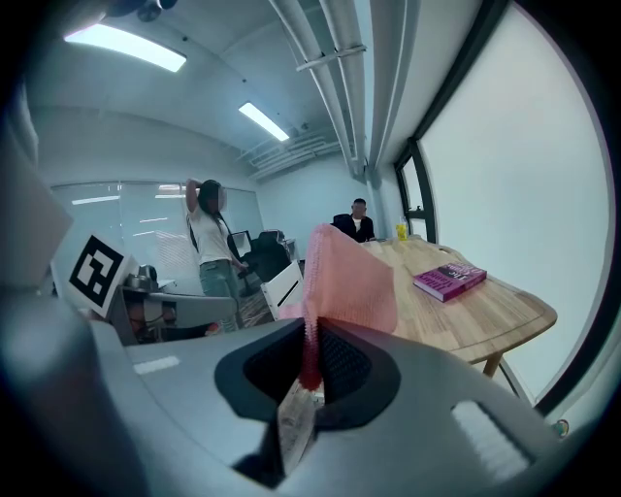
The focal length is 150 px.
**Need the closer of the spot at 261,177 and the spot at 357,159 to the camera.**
The spot at 357,159.

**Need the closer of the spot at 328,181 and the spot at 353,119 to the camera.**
The spot at 353,119.

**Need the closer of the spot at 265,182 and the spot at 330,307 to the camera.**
The spot at 330,307.

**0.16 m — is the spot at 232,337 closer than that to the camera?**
Yep.

